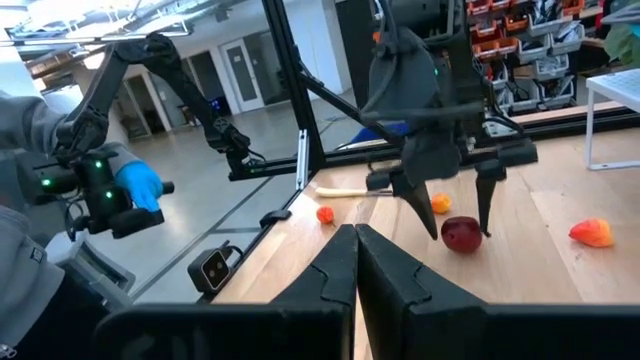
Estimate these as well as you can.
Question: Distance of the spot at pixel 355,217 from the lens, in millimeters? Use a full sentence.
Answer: Looking through the camera, the spot at pixel 355,217 is about 548 millimetres away.

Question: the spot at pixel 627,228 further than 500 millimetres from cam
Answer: No.

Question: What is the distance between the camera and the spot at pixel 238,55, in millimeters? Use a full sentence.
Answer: The spot at pixel 238,55 is at a depth of 4840 millimetres.

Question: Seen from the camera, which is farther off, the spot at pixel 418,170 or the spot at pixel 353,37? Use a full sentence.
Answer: Of the spot at pixel 418,170 and the spot at pixel 353,37, the more distant from the viewpoint is the spot at pixel 353,37.

